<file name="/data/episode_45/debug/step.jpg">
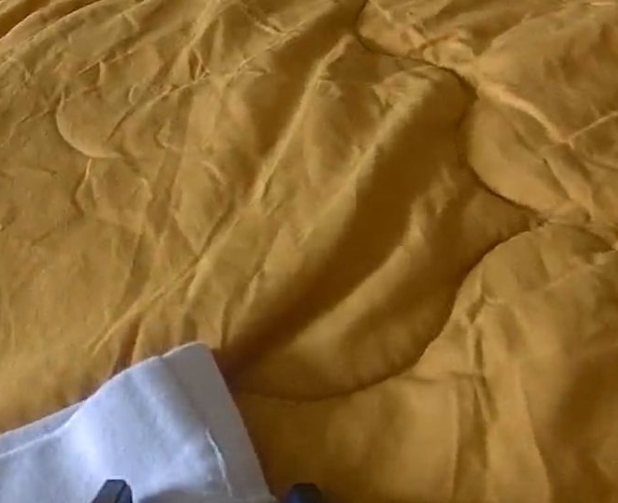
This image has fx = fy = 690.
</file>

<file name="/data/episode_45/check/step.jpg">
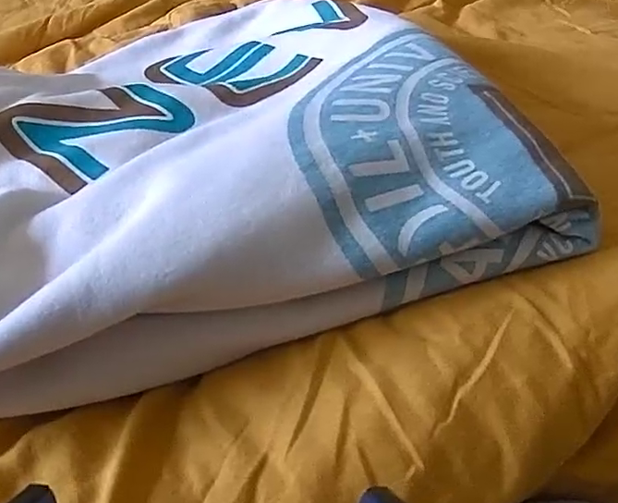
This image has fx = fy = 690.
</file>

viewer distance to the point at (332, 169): 216 mm
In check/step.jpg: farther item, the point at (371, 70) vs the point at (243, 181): The point at (371, 70)
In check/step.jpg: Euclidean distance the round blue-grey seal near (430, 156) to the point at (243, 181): 63 mm
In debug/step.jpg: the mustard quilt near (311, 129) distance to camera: 246 mm
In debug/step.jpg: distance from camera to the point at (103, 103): 307 mm
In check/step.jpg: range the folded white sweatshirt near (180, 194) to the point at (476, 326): 100 mm
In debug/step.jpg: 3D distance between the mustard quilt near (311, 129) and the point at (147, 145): 70 mm
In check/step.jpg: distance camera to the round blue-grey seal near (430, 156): 226 mm
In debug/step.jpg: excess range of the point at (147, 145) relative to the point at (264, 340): 85 mm
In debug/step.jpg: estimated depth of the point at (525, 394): 151 mm
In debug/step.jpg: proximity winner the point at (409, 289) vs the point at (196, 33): The point at (409, 289)
